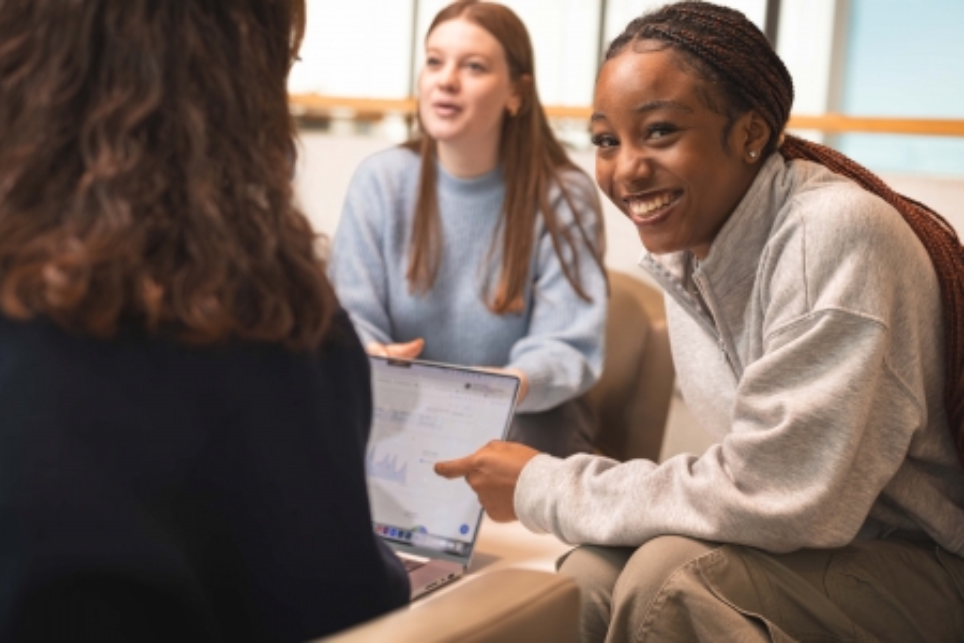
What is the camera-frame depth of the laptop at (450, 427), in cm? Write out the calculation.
Opposite edges: (432, 361), (416, 599)
Real span parallel to the image plane ≈ 30.6 cm
Span in pixels = √((432 - 416)² + (599 - 361)²) = 239 px
Focal length ≈ 1210 px
Depth = focal length · real span / span in pixels = 1210 · 30.6 / 239 = 154.9 cm
